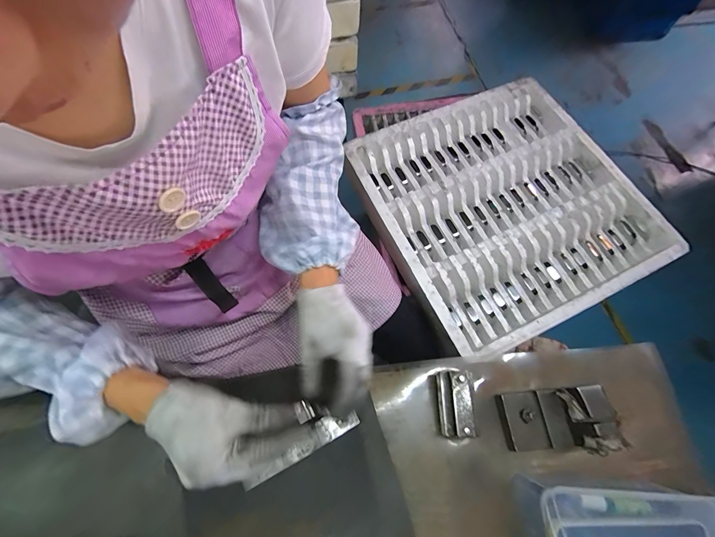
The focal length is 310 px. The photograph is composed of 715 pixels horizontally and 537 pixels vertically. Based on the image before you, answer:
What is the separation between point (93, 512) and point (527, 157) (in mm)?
950

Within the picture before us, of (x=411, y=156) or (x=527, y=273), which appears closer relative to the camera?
(x=527, y=273)

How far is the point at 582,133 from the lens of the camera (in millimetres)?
754

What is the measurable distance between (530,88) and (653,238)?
18.19 inches

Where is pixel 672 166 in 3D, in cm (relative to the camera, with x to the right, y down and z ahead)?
(160.8, -52.2, 159.7)

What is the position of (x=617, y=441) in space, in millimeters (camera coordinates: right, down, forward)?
(267, 178, 321)

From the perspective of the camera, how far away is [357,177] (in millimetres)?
691

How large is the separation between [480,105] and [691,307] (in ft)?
4.57

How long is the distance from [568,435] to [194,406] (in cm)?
39.8

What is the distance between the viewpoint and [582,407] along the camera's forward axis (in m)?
0.34

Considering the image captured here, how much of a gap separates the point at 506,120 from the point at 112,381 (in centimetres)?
92.0

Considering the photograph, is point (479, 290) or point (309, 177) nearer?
point (309, 177)

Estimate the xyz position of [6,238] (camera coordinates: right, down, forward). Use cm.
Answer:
(-21.8, -1.9, 19.5)

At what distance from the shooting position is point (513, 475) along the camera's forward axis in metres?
0.37

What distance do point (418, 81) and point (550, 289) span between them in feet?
5.43

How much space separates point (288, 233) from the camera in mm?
367

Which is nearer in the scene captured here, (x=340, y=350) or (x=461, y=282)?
(x=340, y=350)

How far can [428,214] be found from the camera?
2.224 feet

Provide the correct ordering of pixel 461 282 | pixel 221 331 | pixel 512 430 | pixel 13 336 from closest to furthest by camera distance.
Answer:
pixel 13 336 < pixel 512 430 < pixel 221 331 < pixel 461 282

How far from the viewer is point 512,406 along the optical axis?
14.95 inches

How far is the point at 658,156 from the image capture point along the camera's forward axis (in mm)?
1623

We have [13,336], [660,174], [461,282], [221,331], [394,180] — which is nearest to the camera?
[13,336]

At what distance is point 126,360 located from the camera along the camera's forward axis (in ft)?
0.96
